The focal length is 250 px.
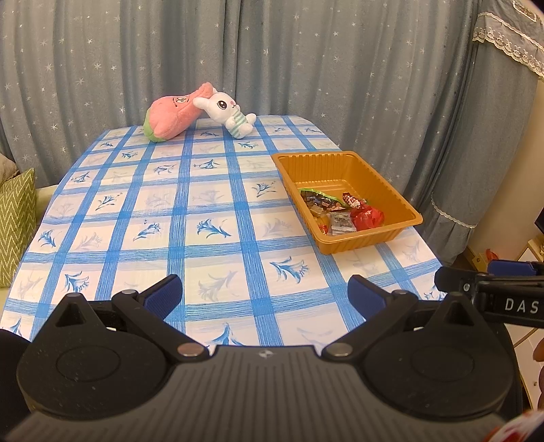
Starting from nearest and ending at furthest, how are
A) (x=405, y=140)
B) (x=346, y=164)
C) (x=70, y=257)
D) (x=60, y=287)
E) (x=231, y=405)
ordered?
(x=231, y=405) < (x=60, y=287) < (x=70, y=257) < (x=346, y=164) < (x=405, y=140)

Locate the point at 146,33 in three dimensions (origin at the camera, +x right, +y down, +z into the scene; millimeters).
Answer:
(-429, -656, 669)

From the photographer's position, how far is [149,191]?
20.44 inches

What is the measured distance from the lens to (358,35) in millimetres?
800

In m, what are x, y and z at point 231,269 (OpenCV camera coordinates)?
(-0.052, 0.082, 0.379)

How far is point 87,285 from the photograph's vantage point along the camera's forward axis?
32.1cm

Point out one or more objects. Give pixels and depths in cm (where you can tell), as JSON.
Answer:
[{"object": "orange plastic tray", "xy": [343, 163], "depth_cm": 58.4}, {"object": "pink plush", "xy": [172, 117], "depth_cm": 65.7}, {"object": "blue-checked tablecloth", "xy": [204, 211], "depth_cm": 48.3}, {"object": "green cushion", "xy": [15, 224]}, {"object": "white rabbit plush", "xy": [230, 111], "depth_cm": 68.7}]

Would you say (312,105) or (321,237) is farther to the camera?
(312,105)

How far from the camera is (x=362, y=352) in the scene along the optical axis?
0.191 feet

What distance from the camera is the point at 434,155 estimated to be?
123.5 centimetres

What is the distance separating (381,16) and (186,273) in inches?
48.78

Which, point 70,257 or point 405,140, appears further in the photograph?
point 405,140

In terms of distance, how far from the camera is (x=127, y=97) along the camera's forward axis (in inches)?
31.79

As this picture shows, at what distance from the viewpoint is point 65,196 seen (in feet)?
1.587

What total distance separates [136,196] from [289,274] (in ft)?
1.197

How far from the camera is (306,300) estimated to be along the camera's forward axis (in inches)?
13.53

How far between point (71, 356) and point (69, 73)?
111.0cm

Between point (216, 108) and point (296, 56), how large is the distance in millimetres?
473
